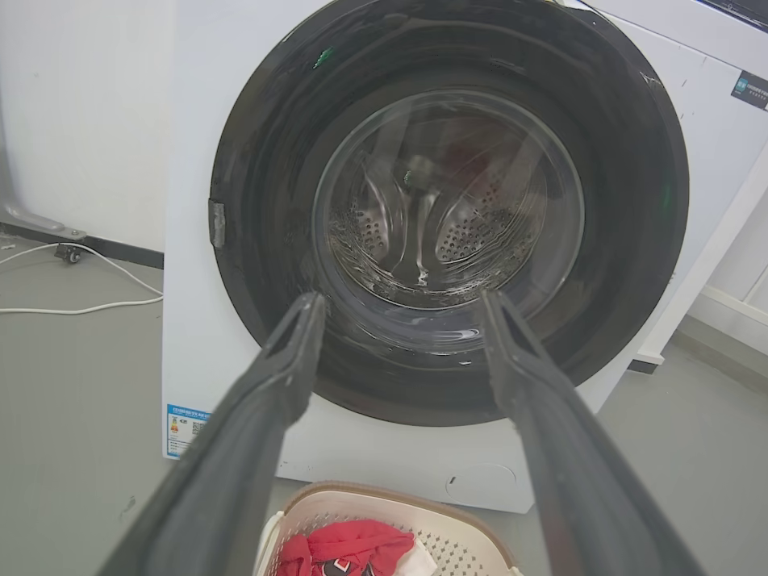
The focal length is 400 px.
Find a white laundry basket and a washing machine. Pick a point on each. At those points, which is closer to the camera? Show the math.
White laundry basket: at (471, 555), depth ≈ 51.8 cm
Washing machine: at (439, 150), depth ≈ 43.7 cm
Comparison: 43.7 < 51.8
Closer to the camera: washing machine
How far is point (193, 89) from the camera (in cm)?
37.2
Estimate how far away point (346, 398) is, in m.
0.499
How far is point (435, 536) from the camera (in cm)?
52.9
